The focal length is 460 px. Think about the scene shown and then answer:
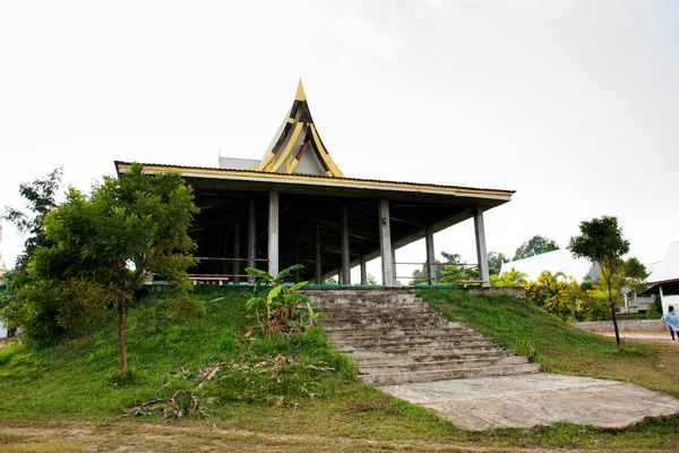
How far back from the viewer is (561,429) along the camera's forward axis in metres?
4.71

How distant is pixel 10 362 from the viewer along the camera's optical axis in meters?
8.51

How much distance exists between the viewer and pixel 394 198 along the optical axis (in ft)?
43.5

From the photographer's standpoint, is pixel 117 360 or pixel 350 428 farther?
pixel 117 360

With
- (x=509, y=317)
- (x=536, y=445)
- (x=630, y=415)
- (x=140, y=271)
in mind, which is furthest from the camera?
(x=509, y=317)

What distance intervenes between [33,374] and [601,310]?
91.2 feet

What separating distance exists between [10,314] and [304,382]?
200 inches

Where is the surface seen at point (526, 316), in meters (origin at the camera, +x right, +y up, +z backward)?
(4.70, -2.26, -11.65)

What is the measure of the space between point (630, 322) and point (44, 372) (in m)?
23.7

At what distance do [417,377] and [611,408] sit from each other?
9.14 ft

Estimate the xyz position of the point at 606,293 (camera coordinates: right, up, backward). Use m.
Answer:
(14.05, -3.55, -24.48)

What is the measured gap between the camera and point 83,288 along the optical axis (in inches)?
255

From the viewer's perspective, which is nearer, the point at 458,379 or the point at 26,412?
the point at 26,412

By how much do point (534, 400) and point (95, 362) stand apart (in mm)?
6748

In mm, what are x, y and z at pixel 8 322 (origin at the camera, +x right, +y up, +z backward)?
(-5535, -1599, -7766)

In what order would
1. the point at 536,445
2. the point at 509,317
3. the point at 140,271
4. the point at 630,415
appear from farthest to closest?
the point at 509,317, the point at 140,271, the point at 630,415, the point at 536,445

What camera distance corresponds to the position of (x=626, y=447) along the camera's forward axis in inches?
166

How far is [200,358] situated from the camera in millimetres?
7402

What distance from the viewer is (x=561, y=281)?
28250mm

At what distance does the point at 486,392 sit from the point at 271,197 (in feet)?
24.7

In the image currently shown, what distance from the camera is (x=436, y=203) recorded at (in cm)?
1390

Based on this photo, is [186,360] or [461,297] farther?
[461,297]

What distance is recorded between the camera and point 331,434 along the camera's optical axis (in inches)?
179
